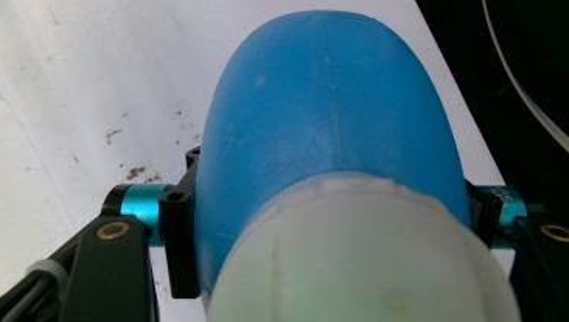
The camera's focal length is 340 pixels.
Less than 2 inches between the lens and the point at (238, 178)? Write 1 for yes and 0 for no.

0

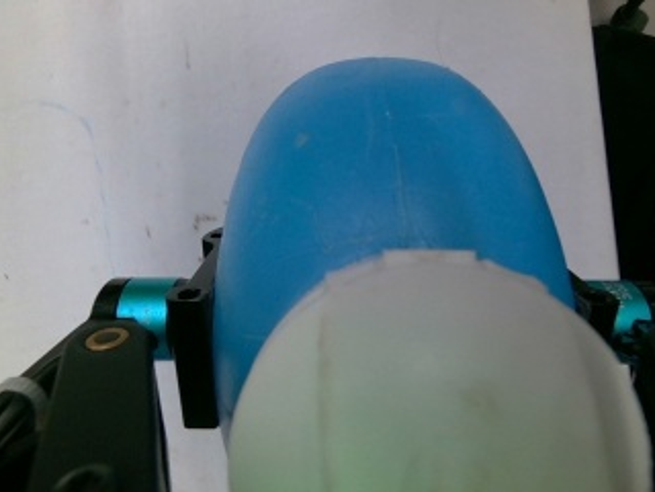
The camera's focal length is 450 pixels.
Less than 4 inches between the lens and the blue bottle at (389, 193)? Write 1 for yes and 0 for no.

1

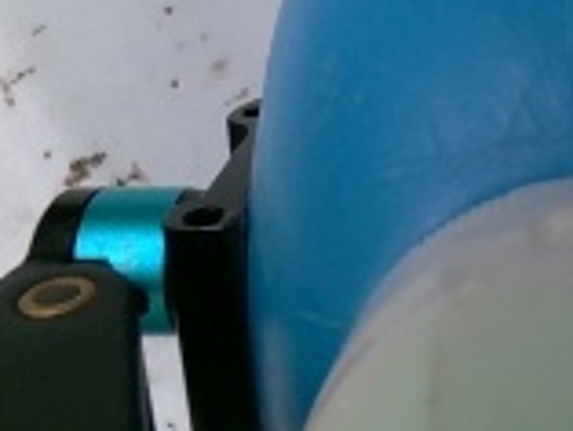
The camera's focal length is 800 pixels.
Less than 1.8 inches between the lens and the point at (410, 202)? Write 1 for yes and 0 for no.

0

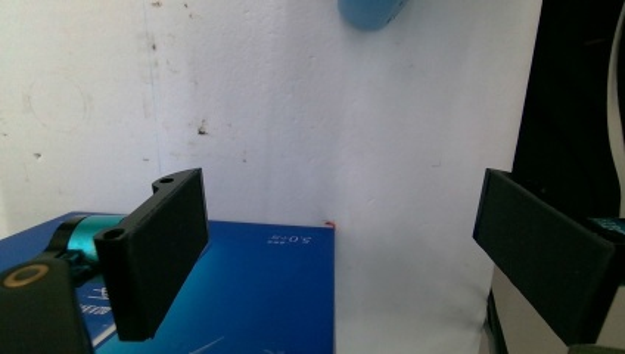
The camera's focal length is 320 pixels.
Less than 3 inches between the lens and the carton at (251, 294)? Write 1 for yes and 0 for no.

0

